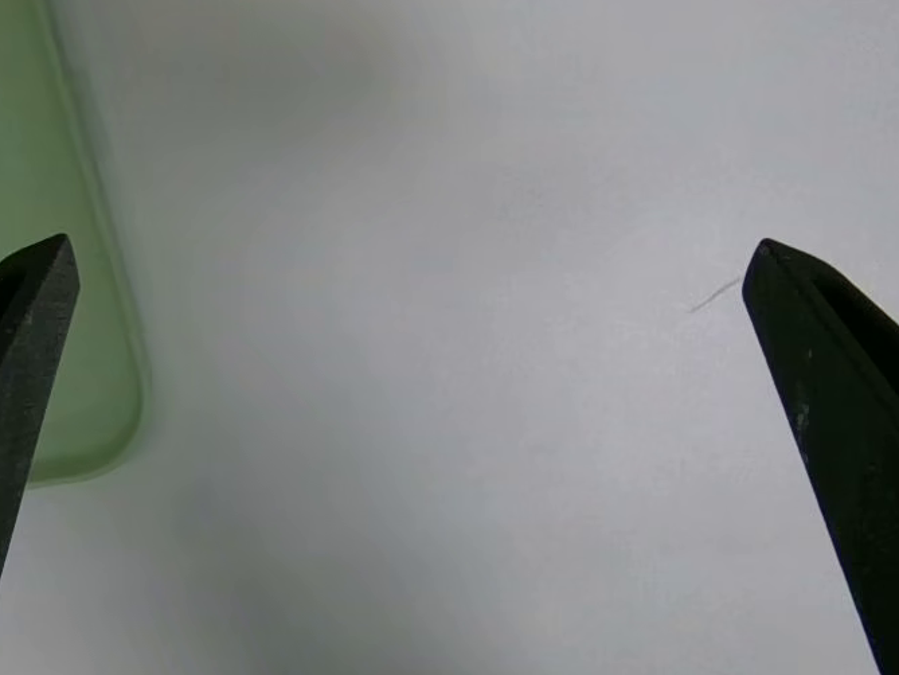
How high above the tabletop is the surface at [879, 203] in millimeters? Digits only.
0
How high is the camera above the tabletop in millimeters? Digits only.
302
